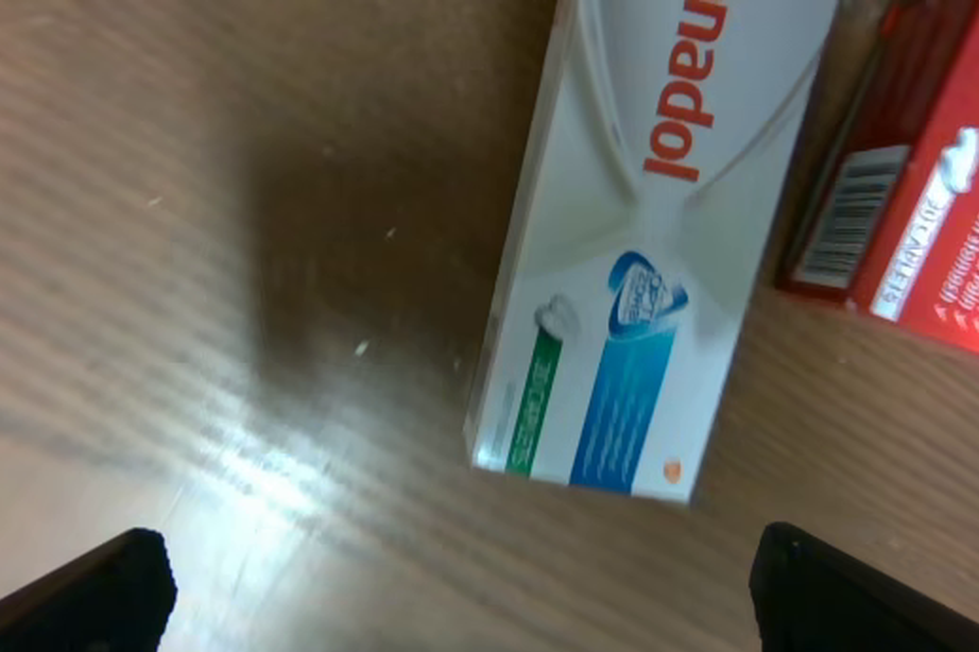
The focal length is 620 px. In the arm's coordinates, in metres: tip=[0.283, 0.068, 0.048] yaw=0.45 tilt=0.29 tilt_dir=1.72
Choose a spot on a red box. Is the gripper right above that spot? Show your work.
Red box: at (919, 248)
Going straight down, the gripper lands at: (421, 432)
Offset right in the picture ≈ 0.100 m
Offset up in the picture ≈ 0.048 m
Picture right, in the arm's axes = (cos(yaw), sin(yaw)) = (cos(0.45), sin(0.45)) = (0.900, 0.435)
Picture up, in the arm's axes = (-sin(yaw), cos(yaw)) = (-0.435, 0.900)
Move = offset right × picture right + offset up × picture up = 0.100 × (0.900, 0.435) + 0.048 × (-0.435, 0.900) = (0.069, 0.087) m
Target = tip + move = (0.283, 0.068) + (0.069, 0.087) = (0.352, 0.155) m
Length of the move = √(0.069² + 0.087²) = 0.111 m
Lined up (within 0.02 m)? 0.111 ≥ 0.02, so no
